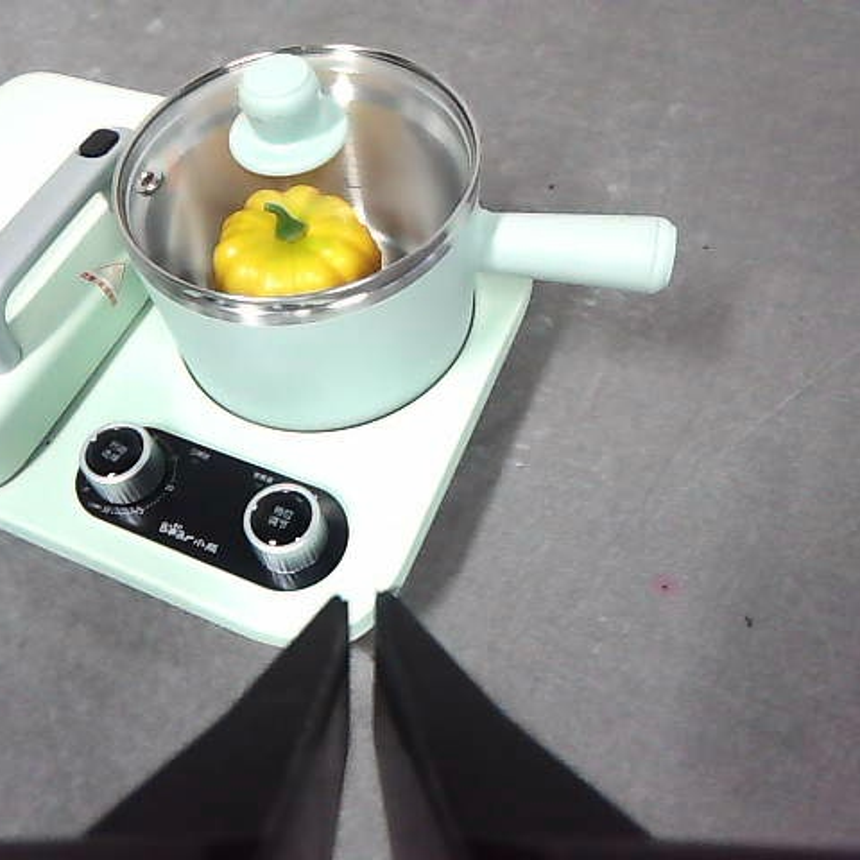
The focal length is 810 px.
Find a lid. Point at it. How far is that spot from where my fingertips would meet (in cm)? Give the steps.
Where the fingertips would meet: at (364, 621), depth ≈ 12.3 cm
Lid: at (393, 133), depth ≈ 37.2 cm
Forward = object depth − fingertip depth = 37.2 − 12.3 = 24.9 cm
Right of the fingertips ≈ 1.5 cm
Down from the fingertips ≈ -16.5 cm
Total distance = √(forward² + right² + down²) = √(24.9² + 1.5² + (-16.5)²) = 29.9 cm
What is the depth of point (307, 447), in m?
0.374
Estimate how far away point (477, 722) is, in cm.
8.3
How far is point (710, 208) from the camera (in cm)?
50.0
